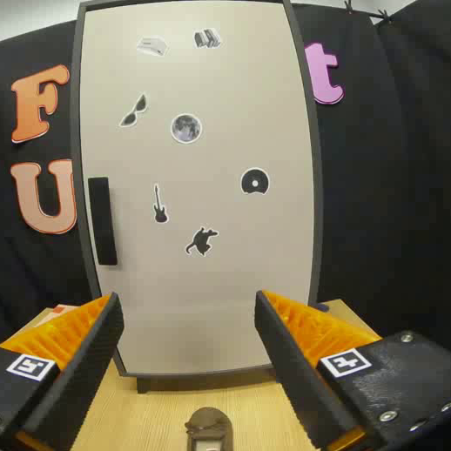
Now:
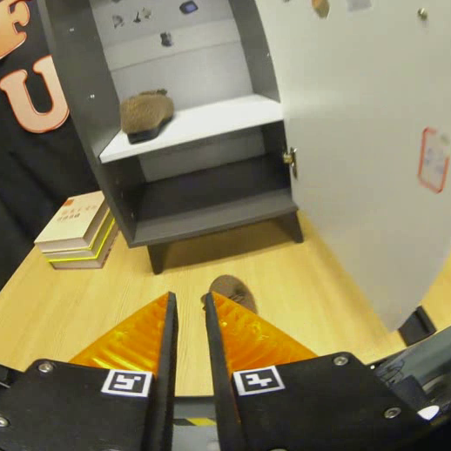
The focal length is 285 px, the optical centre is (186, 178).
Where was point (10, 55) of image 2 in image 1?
[29, 142]
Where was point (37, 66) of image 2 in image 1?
[53, 166]
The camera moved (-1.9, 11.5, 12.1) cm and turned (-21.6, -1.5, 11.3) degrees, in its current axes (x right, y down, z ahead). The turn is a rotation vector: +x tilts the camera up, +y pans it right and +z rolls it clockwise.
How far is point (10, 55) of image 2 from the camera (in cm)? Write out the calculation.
In image 1: (29, 142)
Lens distortion: too large to triangulate
Depth by eye ≈ 76.9 cm
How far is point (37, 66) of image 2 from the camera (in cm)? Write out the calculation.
In image 1: (53, 166)
Lens distortion: too large to triangulate
Depth by eye ≈ 79.0 cm
